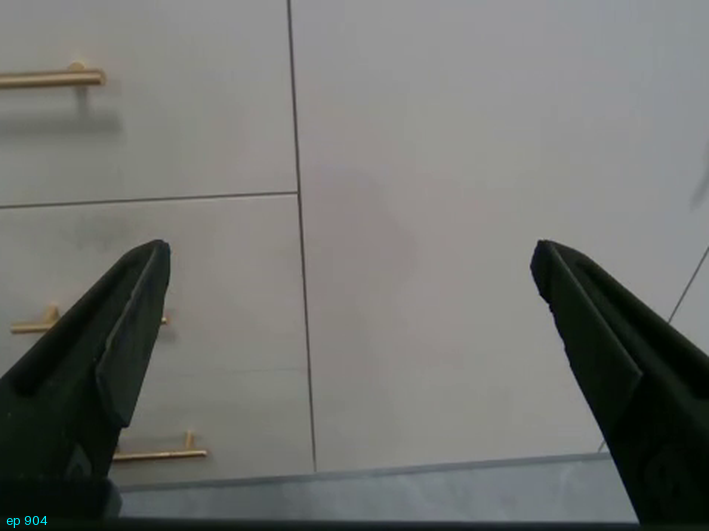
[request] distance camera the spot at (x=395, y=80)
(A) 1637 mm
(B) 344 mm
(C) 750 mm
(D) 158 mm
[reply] (B)
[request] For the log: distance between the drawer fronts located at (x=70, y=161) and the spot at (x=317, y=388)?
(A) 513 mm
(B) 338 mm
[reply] (B)
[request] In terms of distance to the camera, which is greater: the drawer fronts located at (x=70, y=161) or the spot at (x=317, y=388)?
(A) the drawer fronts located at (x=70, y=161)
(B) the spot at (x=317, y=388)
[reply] (B)
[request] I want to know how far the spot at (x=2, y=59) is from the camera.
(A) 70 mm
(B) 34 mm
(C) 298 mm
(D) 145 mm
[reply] (C)
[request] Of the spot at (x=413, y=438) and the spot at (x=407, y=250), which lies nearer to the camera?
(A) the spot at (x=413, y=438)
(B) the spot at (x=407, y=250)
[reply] (B)
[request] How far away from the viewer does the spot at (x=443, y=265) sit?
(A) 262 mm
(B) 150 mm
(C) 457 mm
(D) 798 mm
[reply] (C)
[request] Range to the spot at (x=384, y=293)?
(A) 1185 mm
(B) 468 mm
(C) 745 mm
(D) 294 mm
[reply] (B)
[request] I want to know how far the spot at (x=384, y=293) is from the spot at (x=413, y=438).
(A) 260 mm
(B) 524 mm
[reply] (A)
